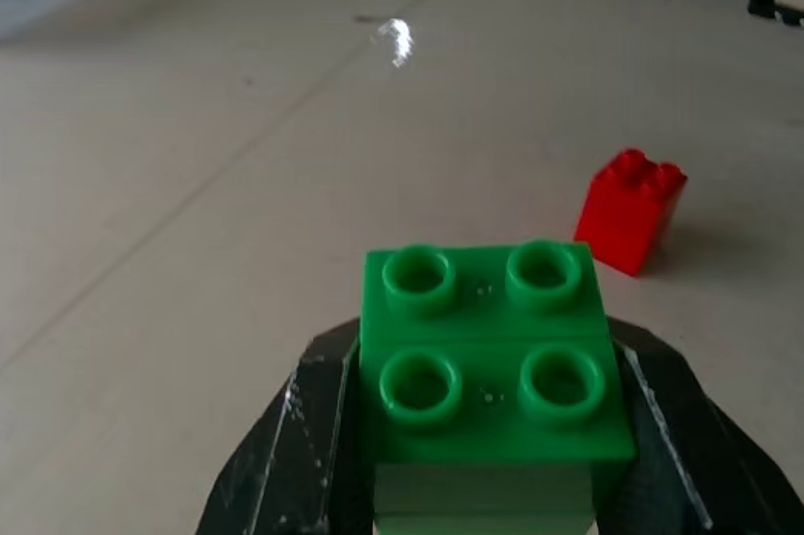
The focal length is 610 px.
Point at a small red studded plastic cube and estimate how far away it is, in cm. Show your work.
Pixel: (635, 190)
Edges: (604, 263), (647, 159)
Span in pixels = √((647 - 604)² + (263 - 159)²) = 113 px
True span ≈ 4.4 cm
Depth = focal length · true span / span in pixels = 610 · 4.4 / 113 = 23.8 cm
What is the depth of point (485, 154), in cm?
31.5
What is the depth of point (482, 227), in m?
0.271
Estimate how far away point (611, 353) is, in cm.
7.7
